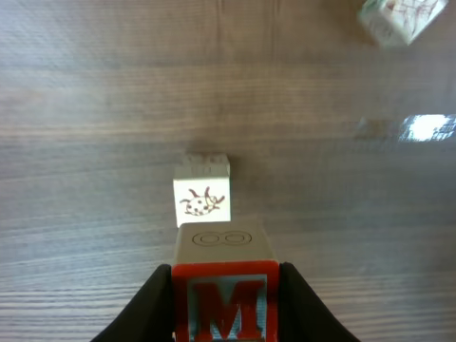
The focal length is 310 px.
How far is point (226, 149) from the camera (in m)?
0.22
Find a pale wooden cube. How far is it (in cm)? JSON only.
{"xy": [394, 19], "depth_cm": 17.7}
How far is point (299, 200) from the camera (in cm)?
24.1
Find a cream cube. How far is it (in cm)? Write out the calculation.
Pixel: (202, 202)
Opposite edges: (174, 190), (229, 189)
Size in pixels = √((229 − 174)² + (190 − 189)²) = 55 px
Real size ≈ 3.0 cm
Distance from the camera = focal length × real size / size in pixels = 310 × 3.0 / 55 = 16.9 cm
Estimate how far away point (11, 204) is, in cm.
22.4
